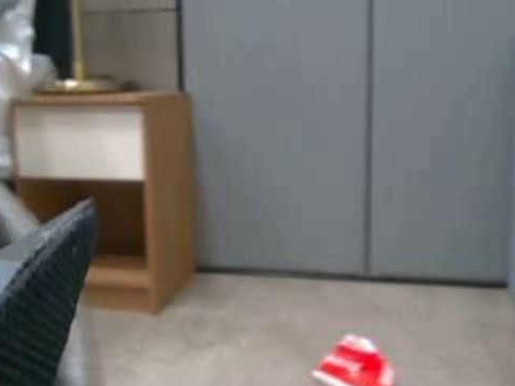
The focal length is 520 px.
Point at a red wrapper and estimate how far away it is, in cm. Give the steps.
Pixel: (355, 369)
Edge pixels: (328, 353), (395, 383)
Apparent span = √((395 − 328)² + (383 − 353)²) = 73 px
True span ≈ 14.6 cm
Depth = focal length × true span / apparent span = 520 × 14.6 / 73 = 104.0 cm
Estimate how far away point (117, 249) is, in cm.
163.8
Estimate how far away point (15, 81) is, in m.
1.353
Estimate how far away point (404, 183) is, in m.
1.516
